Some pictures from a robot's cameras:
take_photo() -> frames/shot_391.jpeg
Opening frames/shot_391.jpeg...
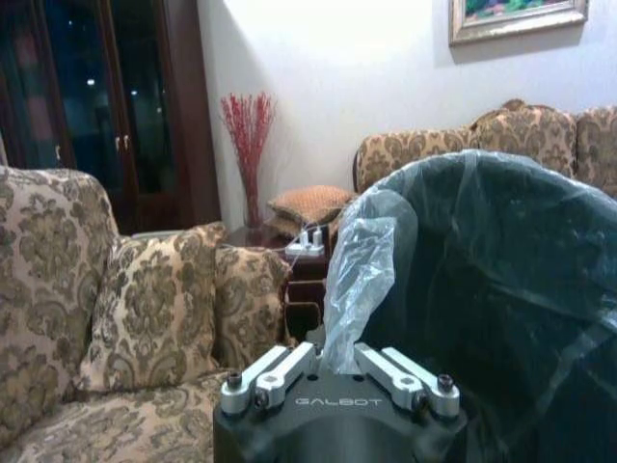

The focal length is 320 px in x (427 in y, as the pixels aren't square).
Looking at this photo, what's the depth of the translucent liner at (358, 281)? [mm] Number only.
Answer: 191
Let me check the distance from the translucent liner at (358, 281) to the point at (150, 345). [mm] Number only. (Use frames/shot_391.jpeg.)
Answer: 928
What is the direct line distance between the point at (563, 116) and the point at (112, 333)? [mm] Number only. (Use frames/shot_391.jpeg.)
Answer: 2386
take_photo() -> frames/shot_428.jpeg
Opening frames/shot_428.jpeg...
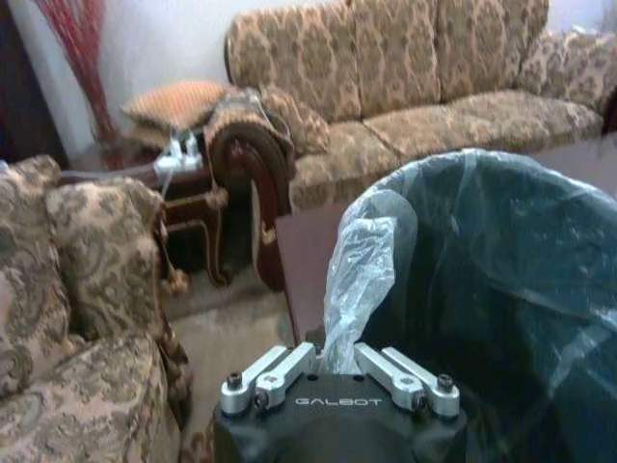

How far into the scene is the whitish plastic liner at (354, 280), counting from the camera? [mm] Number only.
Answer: 188
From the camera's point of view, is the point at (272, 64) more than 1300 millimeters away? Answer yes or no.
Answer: Yes
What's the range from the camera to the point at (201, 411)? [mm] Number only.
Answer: 1158
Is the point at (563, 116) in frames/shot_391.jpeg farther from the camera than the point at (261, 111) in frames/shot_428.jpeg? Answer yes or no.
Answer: Yes
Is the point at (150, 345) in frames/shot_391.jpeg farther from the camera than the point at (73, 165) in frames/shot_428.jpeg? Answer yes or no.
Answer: No
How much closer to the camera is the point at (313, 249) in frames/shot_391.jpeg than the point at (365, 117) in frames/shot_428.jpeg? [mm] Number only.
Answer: 288
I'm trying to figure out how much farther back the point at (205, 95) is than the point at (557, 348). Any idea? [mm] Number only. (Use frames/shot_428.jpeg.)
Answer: 1459
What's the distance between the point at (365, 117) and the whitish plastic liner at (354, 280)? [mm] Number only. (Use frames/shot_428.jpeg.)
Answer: 1858
